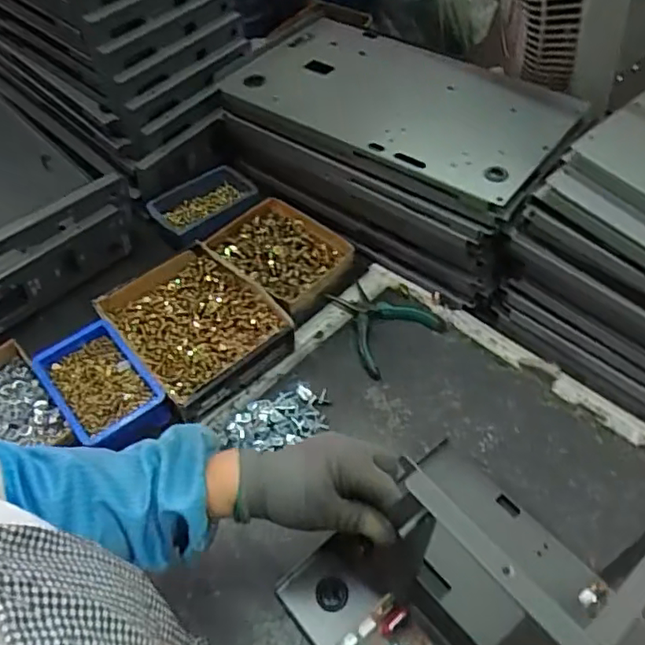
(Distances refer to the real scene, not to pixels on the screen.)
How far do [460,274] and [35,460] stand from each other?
0.513 m

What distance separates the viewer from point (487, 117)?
72.3cm

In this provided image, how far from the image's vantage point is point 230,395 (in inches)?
28.15

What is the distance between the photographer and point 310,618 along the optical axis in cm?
55.2

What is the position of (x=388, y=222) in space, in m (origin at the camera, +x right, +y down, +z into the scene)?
(0.084, -0.129, 0.763)

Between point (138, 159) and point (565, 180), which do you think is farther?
point (138, 159)

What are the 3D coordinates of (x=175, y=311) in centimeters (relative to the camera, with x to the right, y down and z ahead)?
(-19.3, -1.4, 78.2)

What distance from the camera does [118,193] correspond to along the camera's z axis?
2.675 feet

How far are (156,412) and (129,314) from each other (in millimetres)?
163

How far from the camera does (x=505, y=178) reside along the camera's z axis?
0.649m

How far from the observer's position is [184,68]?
2.843 feet

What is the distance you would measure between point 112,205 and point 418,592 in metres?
0.612

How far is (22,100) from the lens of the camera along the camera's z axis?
1019 mm

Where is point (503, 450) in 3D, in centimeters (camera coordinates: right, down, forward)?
(20.1, 14.2, 65.9)

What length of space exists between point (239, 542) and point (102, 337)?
302 mm

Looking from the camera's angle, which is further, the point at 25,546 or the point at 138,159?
the point at 138,159

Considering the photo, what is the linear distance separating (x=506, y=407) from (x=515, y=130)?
322 mm

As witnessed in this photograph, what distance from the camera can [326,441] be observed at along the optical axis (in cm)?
49.0

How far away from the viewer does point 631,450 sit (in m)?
0.650

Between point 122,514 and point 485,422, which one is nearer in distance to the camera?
point 122,514

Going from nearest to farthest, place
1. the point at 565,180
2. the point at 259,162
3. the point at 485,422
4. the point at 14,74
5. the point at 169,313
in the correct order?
the point at 565,180
the point at 485,422
the point at 169,313
the point at 259,162
the point at 14,74

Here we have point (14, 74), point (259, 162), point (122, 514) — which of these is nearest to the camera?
point (122, 514)

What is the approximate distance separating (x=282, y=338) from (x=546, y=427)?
321 mm
